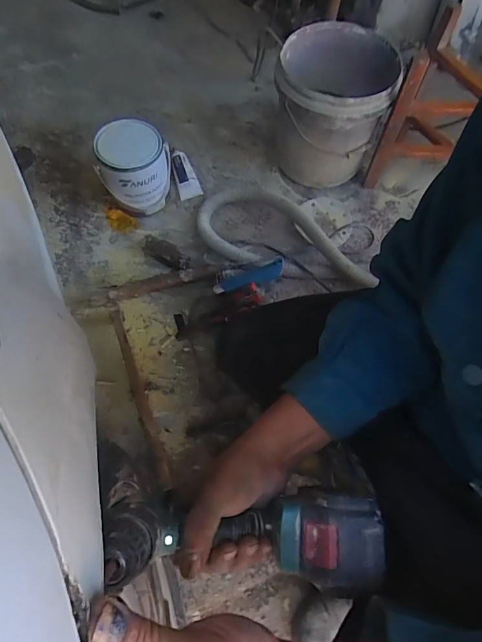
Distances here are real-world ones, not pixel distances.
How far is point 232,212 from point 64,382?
0.822 meters

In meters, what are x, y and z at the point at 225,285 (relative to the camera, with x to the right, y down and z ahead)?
(-0.033, -0.074, 0.868)

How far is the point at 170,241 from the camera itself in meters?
0.977

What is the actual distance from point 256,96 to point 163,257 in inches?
23.36

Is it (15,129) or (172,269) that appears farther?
(15,129)

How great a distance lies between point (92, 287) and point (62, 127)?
1.743 feet

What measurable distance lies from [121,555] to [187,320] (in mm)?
669

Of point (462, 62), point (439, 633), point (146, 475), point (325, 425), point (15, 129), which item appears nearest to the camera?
point (439, 633)

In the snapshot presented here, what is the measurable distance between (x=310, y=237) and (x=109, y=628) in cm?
89.0

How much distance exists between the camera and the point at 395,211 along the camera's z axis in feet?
3.375

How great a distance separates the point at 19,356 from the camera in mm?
230

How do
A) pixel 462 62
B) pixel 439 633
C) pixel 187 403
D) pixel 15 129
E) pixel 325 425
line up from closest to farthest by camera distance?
pixel 439 633, pixel 325 425, pixel 187 403, pixel 15 129, pixel 462 62

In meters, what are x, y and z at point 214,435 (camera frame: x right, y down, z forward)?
(-0.050, 0.220, 0.804)

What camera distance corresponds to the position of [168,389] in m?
0.841

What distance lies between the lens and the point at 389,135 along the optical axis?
0.929 meters

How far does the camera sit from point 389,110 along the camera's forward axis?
880 millimetres

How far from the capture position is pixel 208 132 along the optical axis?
113.4cm

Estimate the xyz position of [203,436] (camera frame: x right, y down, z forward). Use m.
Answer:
(-0.071, 0.221, 0.802)

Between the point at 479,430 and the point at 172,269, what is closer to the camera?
the point at 479,430

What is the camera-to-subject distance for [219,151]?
3.594 ft

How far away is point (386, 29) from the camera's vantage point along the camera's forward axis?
1232mm

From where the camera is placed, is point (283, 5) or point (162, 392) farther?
point (283, 5)

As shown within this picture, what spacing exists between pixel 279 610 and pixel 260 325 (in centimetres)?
47.5
